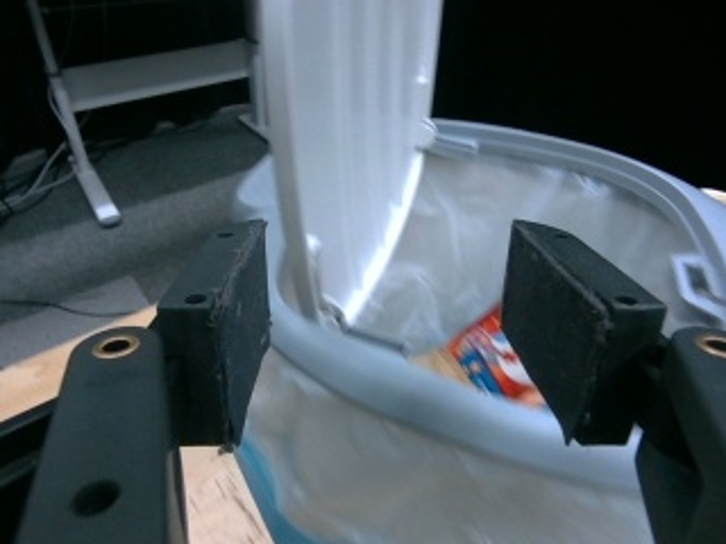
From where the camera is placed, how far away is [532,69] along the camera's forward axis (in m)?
1.186

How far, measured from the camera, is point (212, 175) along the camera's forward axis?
6.394 feet

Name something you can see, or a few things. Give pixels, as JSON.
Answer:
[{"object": "wrapper", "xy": [491, 361]}]

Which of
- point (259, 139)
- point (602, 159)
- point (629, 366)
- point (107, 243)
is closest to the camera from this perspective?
point (629, 366)

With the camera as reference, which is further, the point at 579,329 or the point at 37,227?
the point at 37,227

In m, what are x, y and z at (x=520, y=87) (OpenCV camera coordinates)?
(0.394, -0.464, 1.237)

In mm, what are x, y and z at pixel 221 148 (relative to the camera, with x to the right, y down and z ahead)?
(-612, -533, 2110)

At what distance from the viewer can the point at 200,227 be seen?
1686 millimetres

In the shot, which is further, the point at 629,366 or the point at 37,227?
the point at 37,227

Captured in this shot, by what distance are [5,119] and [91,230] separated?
0.582m

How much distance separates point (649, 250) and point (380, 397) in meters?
0.167

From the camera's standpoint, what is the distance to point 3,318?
1317 millimetres

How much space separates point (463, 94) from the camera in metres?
1.403

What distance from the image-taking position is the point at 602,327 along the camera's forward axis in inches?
2.75

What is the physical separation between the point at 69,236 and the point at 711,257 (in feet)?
5.872

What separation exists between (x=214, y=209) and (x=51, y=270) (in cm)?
55.7

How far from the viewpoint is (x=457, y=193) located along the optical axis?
28.1 cm

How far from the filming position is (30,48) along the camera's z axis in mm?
1673
